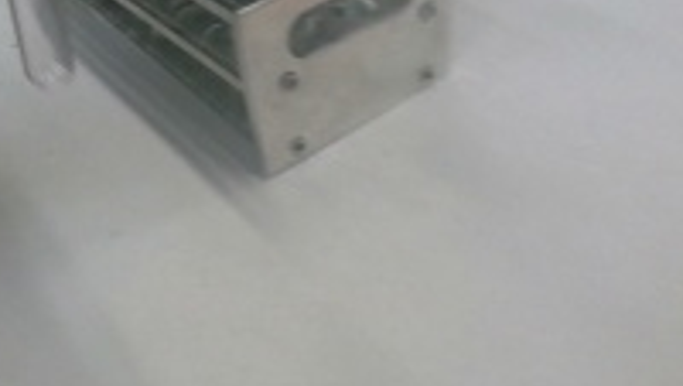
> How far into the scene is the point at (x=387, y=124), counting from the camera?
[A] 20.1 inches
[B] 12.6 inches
B
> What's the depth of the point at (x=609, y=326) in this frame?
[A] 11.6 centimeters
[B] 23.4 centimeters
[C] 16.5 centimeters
B
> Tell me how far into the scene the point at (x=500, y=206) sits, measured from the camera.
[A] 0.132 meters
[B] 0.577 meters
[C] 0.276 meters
C
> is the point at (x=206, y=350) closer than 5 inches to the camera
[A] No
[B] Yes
A
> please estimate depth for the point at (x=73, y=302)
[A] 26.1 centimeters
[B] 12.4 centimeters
A
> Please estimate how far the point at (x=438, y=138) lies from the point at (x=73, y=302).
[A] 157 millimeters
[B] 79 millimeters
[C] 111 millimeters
A
